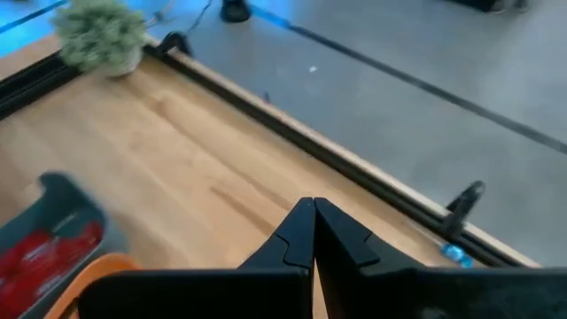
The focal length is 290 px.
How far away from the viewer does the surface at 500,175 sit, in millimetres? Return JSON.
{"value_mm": 1446}
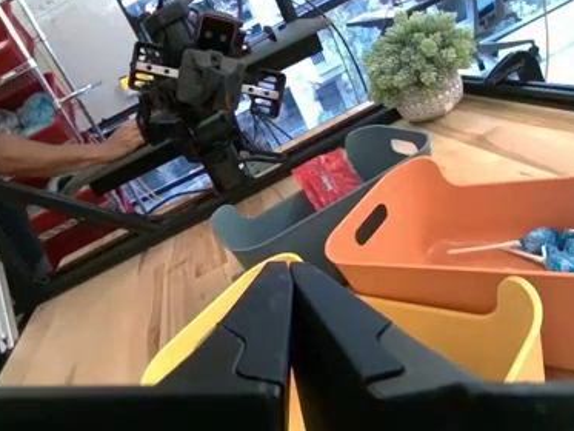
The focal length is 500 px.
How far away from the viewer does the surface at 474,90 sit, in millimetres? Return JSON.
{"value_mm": 712}
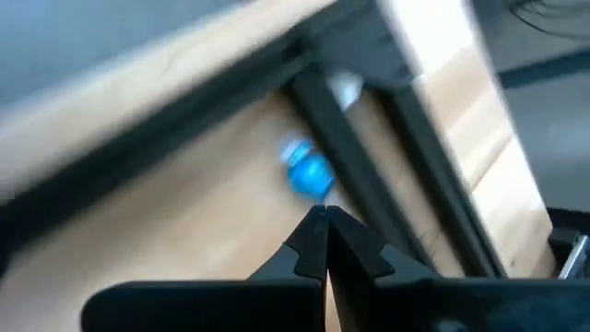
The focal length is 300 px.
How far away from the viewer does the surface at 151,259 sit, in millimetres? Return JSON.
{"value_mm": 133}
